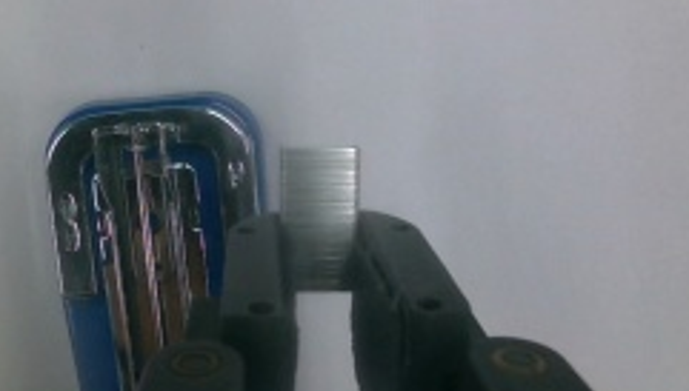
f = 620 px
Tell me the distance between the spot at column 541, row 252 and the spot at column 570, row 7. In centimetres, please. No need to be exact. 7 cm
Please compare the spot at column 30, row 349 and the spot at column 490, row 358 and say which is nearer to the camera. The spot at column 490, row 358
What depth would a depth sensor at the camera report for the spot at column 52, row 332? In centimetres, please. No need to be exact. 17 cm
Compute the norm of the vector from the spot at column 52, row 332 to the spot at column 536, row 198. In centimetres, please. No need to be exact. 14 cm
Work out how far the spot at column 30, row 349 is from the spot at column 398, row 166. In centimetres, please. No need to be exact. 12 cm
